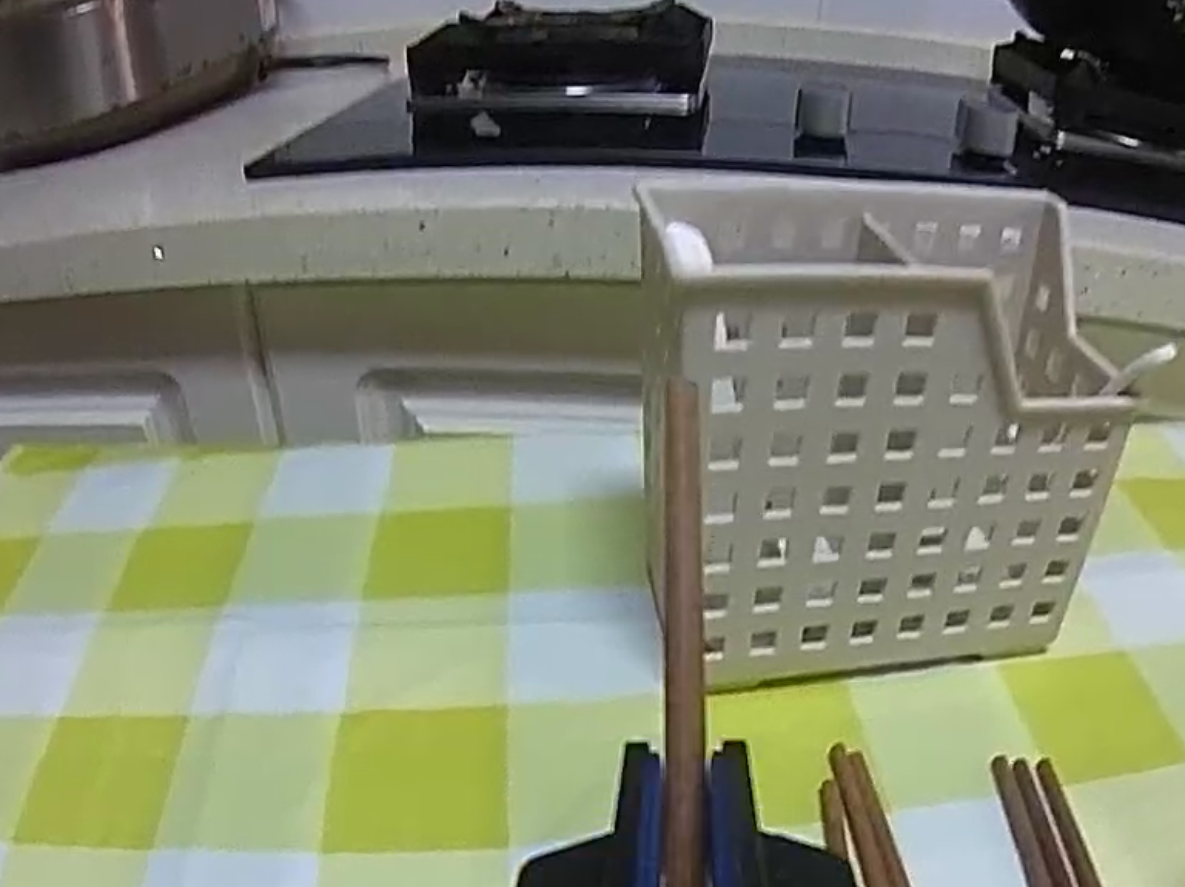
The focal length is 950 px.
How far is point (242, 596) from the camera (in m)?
0.343
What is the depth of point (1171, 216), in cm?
49.0
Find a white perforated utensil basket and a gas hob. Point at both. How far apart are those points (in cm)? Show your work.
White perforated utensil basket: at (877, 484), depth ≈ 26.9 cm
Gas hob: at (558, 59), depth ≈ 60.4 cm
Difference in the image plane ≈ 35.5 cm
Depth difference = 60.4 - 26.9 = 33.5 cm
Straight-line distance = √(difference in the image plane² + depth difference²) = √(35.5² + 33.5²) = 48.8 cm
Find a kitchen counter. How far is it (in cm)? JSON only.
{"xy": [74, 219], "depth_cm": 46.9}
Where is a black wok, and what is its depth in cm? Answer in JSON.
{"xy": [1168, 19], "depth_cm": 52.3}
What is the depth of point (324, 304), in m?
0.493
